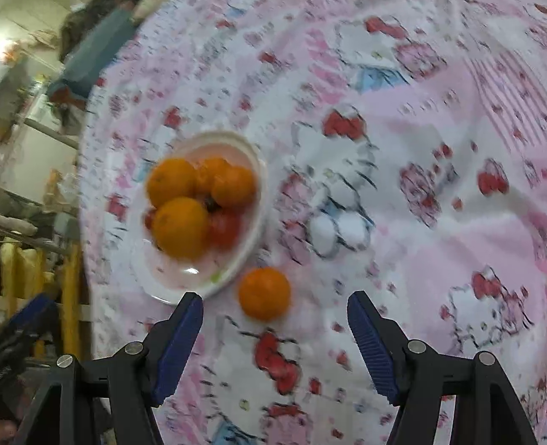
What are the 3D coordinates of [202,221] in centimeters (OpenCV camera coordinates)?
(-6.7, -0.1, 23.7)

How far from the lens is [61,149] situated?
1.833 metres

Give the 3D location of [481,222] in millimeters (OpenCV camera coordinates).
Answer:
(152, -1, 146)

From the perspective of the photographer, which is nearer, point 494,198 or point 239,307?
point 494,198

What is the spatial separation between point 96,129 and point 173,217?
0.380 meters

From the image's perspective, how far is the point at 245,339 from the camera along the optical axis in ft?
0.689

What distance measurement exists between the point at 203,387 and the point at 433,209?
0.834ft

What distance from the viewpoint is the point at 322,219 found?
0.654 ft

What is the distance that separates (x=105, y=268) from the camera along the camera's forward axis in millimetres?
301

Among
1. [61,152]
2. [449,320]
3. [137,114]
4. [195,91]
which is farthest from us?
[61,152]

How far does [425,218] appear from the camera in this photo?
6.86 inches

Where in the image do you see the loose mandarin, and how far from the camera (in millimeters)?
(264, 293), 186 millimeters

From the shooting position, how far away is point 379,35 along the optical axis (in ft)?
0.719

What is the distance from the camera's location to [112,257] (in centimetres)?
30.1

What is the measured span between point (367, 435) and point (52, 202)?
2.228m

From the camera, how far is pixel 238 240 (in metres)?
0.236

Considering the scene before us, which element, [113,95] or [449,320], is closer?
[449,320]

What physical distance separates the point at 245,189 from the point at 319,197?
0.214 feet

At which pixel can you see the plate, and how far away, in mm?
(252,152), 249 mm
